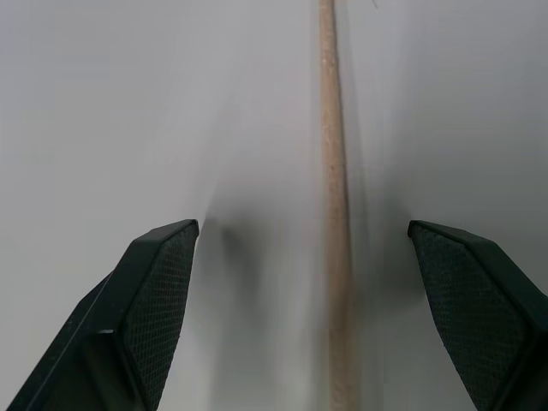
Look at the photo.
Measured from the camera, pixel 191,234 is 10 centimeters away.
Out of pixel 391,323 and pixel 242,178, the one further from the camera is pixel 242,178.
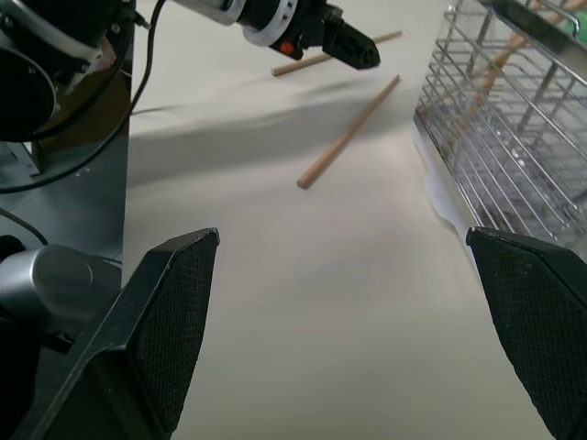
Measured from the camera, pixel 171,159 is 33 centimeters away.
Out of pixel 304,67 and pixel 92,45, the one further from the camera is pixel 304,67.
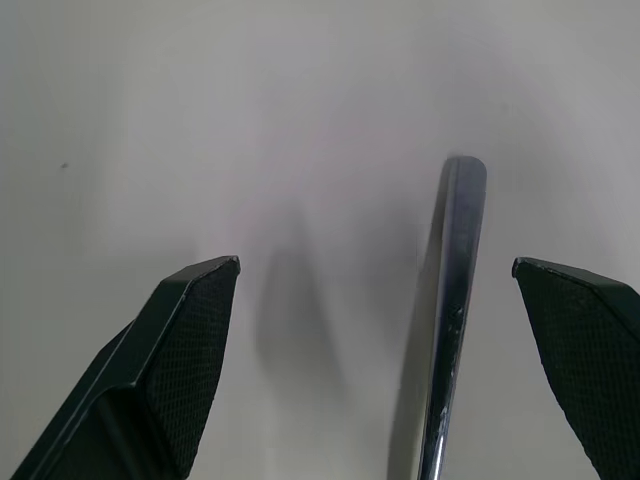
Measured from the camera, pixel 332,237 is 13 centimeters away.
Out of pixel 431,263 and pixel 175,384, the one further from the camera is pixel 431,263.
